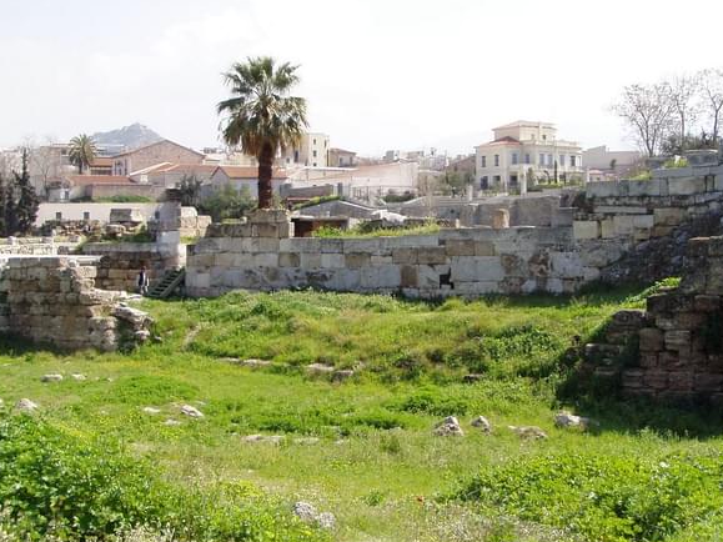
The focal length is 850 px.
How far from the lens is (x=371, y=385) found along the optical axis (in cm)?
1293

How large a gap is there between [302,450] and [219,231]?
38.4 ft

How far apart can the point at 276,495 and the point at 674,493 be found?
11.0ft

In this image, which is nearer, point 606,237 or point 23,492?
point 23,492

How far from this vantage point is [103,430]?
33.0ft

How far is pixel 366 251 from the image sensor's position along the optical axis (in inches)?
733

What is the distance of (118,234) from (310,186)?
4780 centimetres

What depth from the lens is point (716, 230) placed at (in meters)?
15.3

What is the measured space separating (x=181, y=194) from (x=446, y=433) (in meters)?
61.4

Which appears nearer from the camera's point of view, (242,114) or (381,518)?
(381,518)

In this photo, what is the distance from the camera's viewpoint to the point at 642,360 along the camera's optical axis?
1104cm

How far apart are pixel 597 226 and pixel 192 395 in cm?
862

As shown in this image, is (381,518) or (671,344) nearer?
(381,518)

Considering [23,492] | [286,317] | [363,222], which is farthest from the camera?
[363,222]

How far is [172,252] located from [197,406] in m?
11.5

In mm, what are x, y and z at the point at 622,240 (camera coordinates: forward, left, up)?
(16328, -5031, 590)

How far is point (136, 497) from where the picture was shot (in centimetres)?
646

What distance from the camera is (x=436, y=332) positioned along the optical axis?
45.3 feet

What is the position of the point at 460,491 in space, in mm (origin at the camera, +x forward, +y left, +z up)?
(7566, -882, -1970)

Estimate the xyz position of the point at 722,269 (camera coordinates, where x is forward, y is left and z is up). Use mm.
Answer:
(10897, -4646, 24)

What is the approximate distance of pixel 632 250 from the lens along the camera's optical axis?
1619 centimetres

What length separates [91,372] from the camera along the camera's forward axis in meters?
14.9

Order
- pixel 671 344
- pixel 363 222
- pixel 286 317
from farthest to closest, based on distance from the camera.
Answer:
pixel 363 222
pixel 286 317
pixel 671 344
